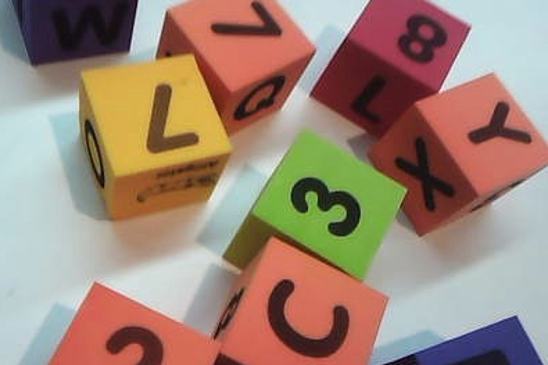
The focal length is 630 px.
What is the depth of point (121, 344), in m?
0.212
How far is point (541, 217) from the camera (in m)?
0.335
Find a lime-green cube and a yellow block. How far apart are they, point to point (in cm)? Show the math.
Lime-green cube: pixel (322, 201), depth ≈ 25.3 cm
Yellow block: pixel (153, 132), depth ≈ 25.1 cm
Gap across the image ≈ 7.3 cm
Depth gap = 25.3 - 25.1 = 0.2 cm
Straight-line distance = √(gap across the image² + depth gap²) = √(7.3² + 0.2²) = 7.3 cm
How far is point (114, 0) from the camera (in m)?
0.287
